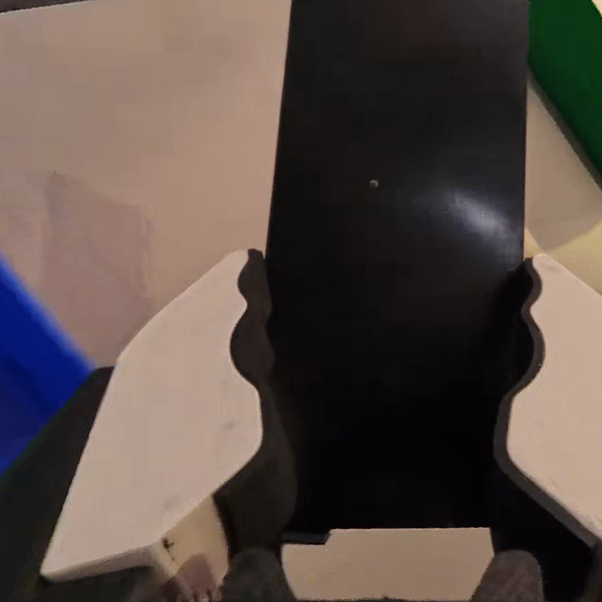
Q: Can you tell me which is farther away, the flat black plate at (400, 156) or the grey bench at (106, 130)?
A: the grey bench
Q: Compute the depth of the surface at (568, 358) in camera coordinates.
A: 8.4 cm
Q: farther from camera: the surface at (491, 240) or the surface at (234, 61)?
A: the surface at (234, 61)
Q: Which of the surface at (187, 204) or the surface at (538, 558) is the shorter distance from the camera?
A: the surface at (538, 558)
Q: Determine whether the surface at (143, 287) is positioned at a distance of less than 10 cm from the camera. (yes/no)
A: no
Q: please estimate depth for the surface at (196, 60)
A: 38.7 cm
